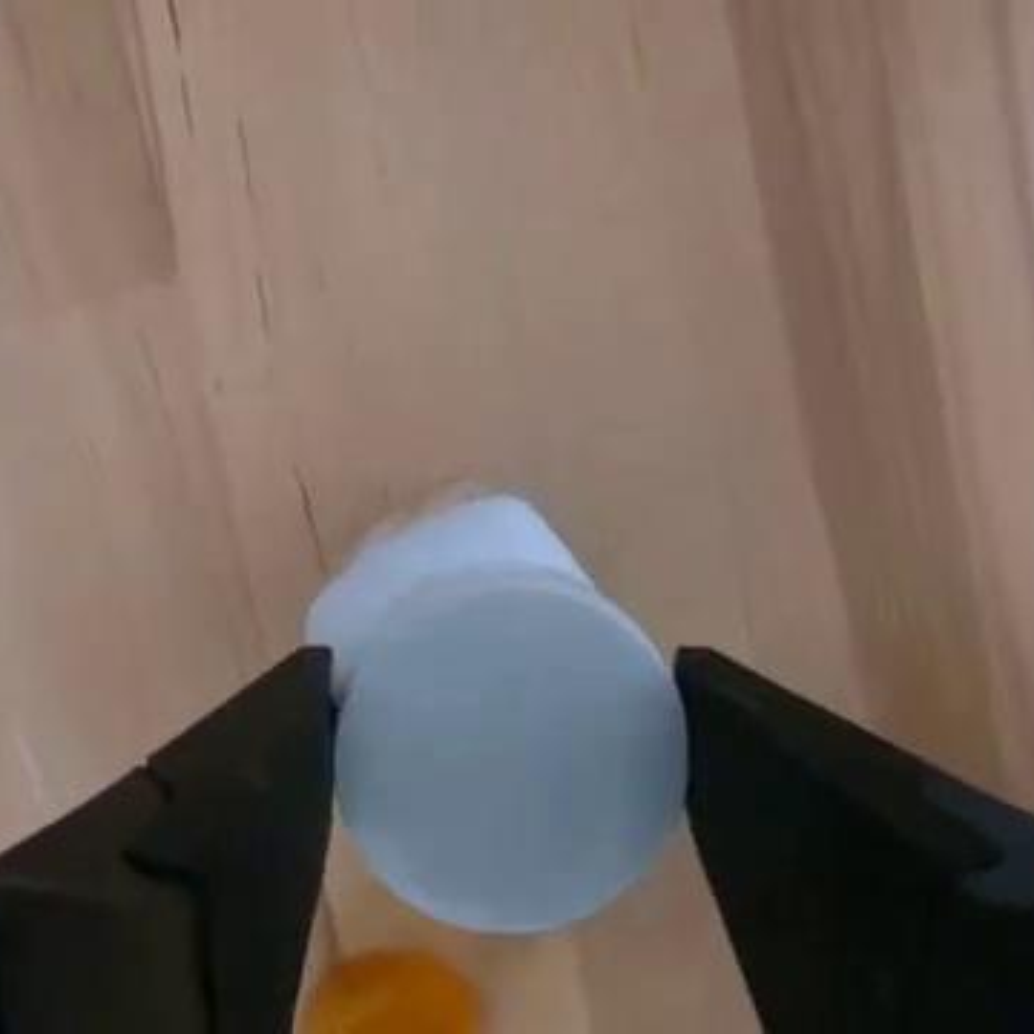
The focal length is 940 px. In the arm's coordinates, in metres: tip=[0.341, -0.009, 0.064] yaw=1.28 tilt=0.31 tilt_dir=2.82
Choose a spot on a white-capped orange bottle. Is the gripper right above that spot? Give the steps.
White-capped orange bottle: at (504, 751)
Where the gripper would land: (516, 680)
Offset right in the image ≈ -0.003 m
Offset up in the image ≈ -0.005 m
Image right, in the arm's axes = (cos(yaw), sin(yaw)) = (cos(1.28), sin(1.28)) = (0.287, 0.958)
Image up, in the arm's axes = (-sin(yaw), cos(yaw)) = (-0.958, 0.287)
Move = offset right * image right + offset up * image up = -0.003 * (0.287, 0.958) + (-0.005) * (-0.958, 0.287) = (0.004, -0.004) m
Goal = tip + move = (0.341, -0.009) + (0.004, -0.004) = (0.345, -0.013) m
Length of the move = sqrt(0.004^2 + (-0.004)^2) = 0.006 m
Lined up (within 0.02 m)? 0.006 < 0.02, so yes
